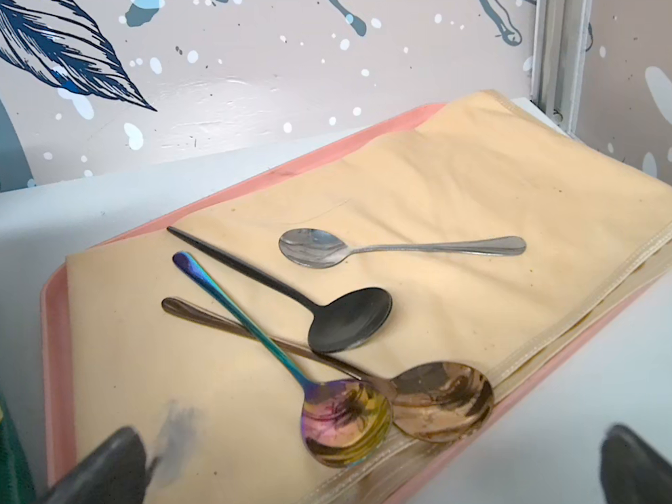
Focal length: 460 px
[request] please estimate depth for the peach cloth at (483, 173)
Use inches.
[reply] 14.5 in
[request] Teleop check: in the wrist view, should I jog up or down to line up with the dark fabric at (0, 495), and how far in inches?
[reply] down 4.2 in
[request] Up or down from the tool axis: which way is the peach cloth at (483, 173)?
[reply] down
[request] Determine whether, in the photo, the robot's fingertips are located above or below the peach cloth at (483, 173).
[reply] below
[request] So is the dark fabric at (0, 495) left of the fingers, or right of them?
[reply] left
